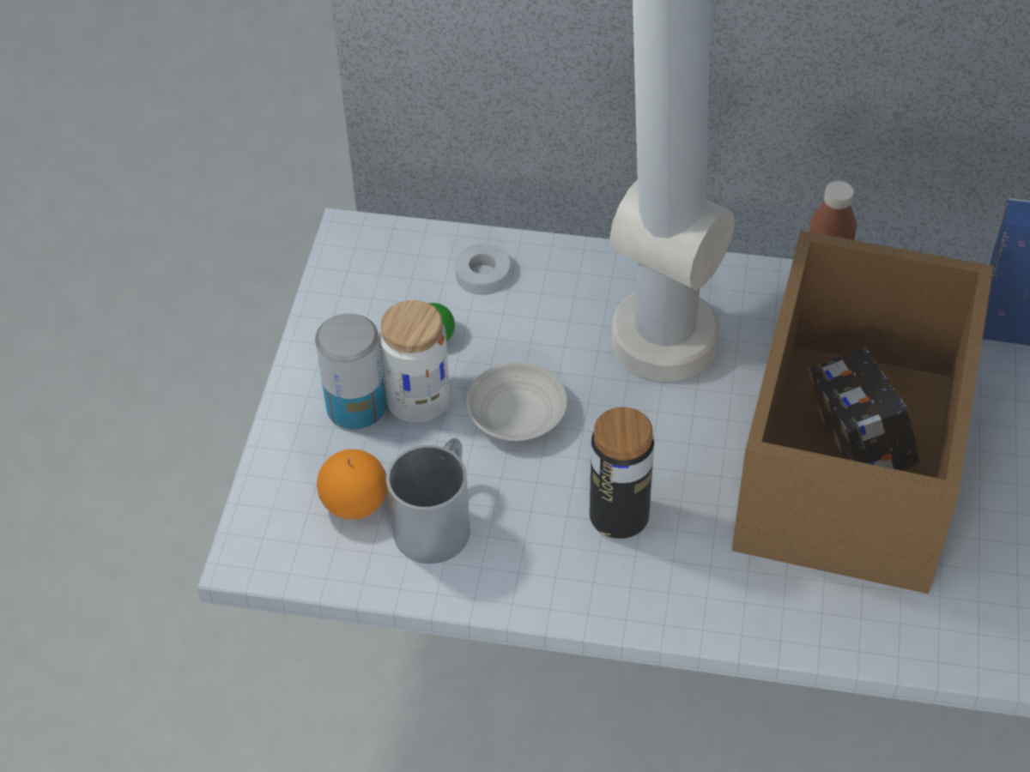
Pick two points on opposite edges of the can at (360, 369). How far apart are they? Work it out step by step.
Actual span ≈ 6.4 cm
Edges: (321, 376), (382, 366)
Span in pixels = √((382 - 321)² + (376 - 366)²) = 62 px
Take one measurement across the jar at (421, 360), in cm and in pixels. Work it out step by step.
Actual span ≈ 6.7 cm
Edges: (382, 363), (446, 359)
Span in pixels = √((446 - 382)² + (363 - 359)²) = 64 px
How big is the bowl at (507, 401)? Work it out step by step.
Actual span ≈ 10.7 cm
Edges: (466, 401), (566, 401)
Span in pixels = 566 - 466 = 100 px
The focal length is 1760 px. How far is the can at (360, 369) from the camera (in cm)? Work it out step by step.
Distance from the camera = focal length · actual span / span in pixels = 1760 · 6.4 / 62 = 181.7 cm
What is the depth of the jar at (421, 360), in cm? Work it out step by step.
Distance from the camera = focal length · actual span / span in pixels = 1760 · 6.7 / 64 = 184.2 cm
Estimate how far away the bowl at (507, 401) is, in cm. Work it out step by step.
Distance from the camera = focal length · actual span / span in pixels = 1760 · 10.7 / 100 = 188.3 cm
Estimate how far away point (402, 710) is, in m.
2.41
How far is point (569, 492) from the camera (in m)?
1.85
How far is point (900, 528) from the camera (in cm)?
169.2
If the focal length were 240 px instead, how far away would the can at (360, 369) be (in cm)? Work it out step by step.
Distance from the camera = focal length · actual span / span in pixels = 240 · 6.4 / 62 = 24.8 cm
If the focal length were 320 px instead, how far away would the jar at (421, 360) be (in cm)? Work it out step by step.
Distance from the camera = focal length · actual span / span in pixels = 320 · 6.7 / 64 = 33.5 cm
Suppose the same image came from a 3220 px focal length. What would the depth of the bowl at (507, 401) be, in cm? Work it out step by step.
Distance from the camera = focal length · actual span / span in pixels = 3220 · 10.7 / 100 = 344.5 cm
